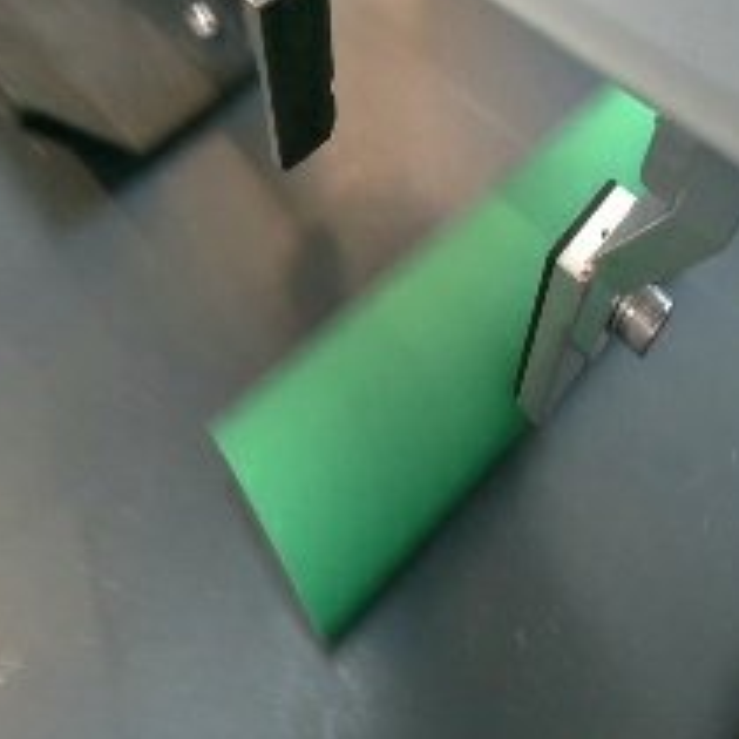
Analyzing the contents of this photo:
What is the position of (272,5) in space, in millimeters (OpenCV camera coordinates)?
(-25, -71, 140)

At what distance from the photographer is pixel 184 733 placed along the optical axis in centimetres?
12.3

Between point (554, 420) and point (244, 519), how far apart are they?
0.281ft

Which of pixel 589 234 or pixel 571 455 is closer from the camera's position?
pixel 589 234

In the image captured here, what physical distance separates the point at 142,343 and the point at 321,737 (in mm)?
96

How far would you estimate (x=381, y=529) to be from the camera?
4.68 inches

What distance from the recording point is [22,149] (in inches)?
7.67

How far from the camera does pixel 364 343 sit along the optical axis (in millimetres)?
129

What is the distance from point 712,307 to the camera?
16.6cm

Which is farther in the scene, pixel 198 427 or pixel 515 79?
pixel 515 79

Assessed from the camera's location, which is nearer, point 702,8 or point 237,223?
point 702,8

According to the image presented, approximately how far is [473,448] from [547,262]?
0.119 feet

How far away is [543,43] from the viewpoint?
21.7 cm

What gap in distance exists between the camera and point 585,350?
4.57 inches

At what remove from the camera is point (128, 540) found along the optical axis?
0.140m

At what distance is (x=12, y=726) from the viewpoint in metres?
0.124

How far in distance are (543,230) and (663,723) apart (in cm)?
9.3

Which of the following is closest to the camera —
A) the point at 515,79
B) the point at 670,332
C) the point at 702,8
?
the point at 702,8

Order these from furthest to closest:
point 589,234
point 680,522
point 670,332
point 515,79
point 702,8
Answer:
point 515,79 > point 670,332 > point 680,522 > point 589,234 > point 702,8

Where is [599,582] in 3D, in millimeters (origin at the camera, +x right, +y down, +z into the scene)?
(57, 39, 134)

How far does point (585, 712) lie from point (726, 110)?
0.333 ft

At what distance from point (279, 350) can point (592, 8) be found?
0.368 ft

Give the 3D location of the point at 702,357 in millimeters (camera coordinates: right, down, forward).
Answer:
(98, -3, 159)
